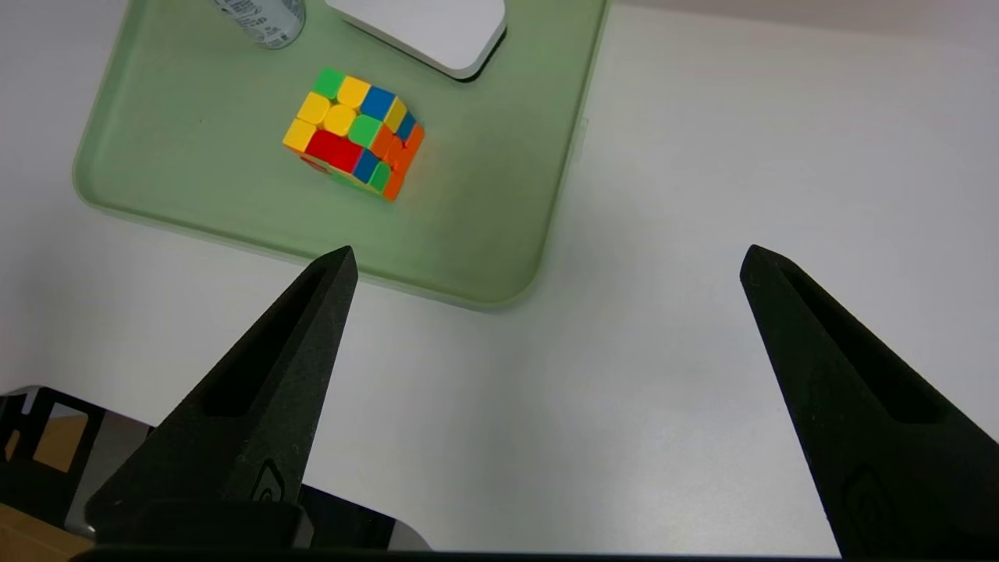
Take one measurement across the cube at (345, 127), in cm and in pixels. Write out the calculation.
Actual size ~ 7.4 cm
Edges: (300, 107), (412, 158)
Size in the image = sqrt((412 - 300)**2 + (158 - 107)**2) = 123 px
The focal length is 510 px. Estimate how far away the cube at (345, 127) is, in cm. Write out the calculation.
Depth = focal length * actual size / size in the image = 510 * 7.4 / 123 = 30.7 cm
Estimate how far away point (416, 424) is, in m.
0.325
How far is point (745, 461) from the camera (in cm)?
28.7
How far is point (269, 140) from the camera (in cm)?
37.5
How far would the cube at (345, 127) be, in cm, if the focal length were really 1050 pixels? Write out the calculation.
Depth = focal length * actual size / size in the image = 1050 * 7.4 / 123 = 63.2 cm
